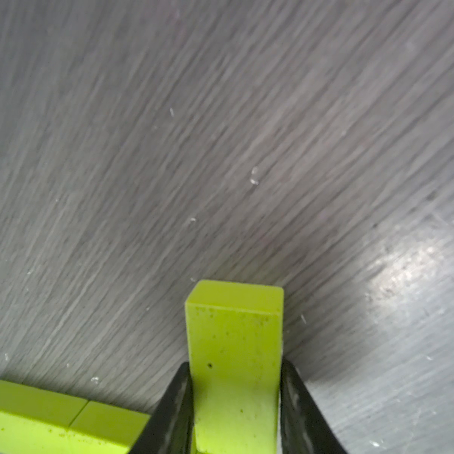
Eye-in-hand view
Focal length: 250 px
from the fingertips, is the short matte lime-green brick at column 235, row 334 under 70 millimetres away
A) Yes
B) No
A)
